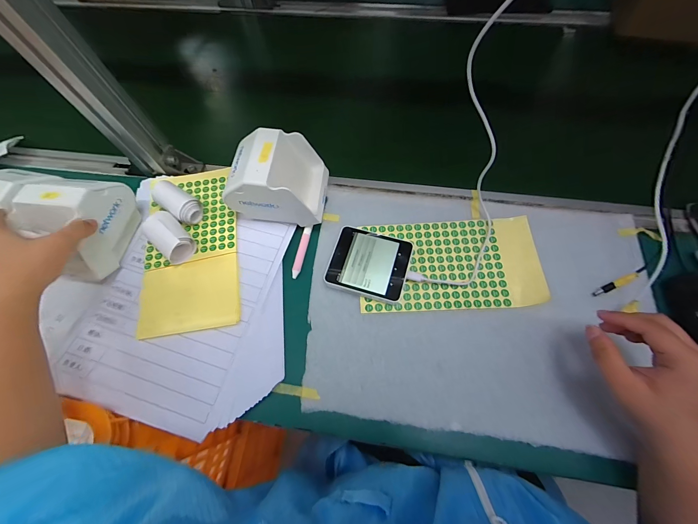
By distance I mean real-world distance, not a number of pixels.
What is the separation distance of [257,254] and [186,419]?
0.203 metres

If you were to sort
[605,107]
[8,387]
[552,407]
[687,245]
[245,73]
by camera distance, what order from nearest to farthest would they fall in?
[8,387], [552,407], [687,245], [605,107], [245,73]

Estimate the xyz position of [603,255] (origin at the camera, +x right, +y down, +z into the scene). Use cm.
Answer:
(31.5, -0.8, 37.3)

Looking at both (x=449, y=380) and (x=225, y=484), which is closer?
(x=449, y=380)

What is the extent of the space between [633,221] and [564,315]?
0.545ft

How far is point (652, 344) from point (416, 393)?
215mm

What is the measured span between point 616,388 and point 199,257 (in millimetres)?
470

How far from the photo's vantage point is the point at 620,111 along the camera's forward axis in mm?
509

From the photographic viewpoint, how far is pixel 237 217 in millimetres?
419

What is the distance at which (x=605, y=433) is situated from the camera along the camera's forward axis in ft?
0.996

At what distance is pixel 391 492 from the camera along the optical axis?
0.239m

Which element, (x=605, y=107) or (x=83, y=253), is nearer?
(x=83, y=253)

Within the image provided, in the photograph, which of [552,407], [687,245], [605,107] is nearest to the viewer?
[552,407]

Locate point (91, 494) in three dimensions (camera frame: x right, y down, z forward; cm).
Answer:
(-16.5, 14.9, 19.3)

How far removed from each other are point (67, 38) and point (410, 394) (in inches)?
20.12

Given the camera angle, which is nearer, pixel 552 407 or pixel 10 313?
pixel 10 313

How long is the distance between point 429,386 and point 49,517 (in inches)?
12.35

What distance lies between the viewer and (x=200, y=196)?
43.5cm

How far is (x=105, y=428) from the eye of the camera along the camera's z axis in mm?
293

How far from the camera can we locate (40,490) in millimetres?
193

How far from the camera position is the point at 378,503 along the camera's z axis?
0.745 ft

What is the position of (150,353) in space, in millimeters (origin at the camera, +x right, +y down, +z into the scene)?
(-238, 109, 361)

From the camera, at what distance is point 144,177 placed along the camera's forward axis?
1.520 feet
